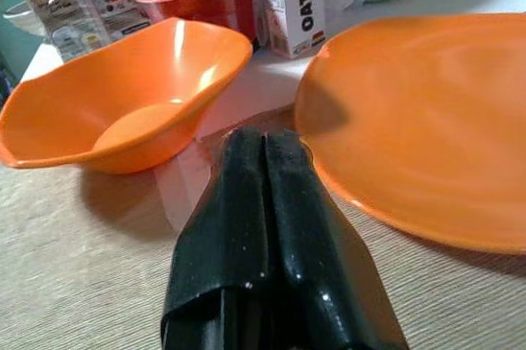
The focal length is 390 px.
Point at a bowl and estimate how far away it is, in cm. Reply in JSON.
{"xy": [114, 111], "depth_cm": 34.7}
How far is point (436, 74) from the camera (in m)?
0.271
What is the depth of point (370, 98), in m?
0.268
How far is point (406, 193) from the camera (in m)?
0.189
